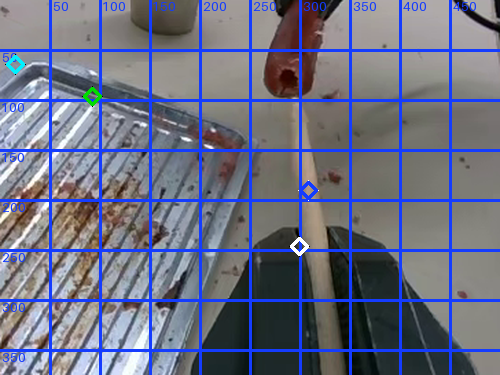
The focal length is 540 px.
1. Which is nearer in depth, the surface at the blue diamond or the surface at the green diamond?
The surface at the blue diamond.
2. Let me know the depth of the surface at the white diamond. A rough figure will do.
87 mm.
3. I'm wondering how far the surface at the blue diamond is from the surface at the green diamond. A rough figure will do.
234 mm.
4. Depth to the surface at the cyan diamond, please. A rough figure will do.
321 mm.
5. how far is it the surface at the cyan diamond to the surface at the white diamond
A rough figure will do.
285 mm.
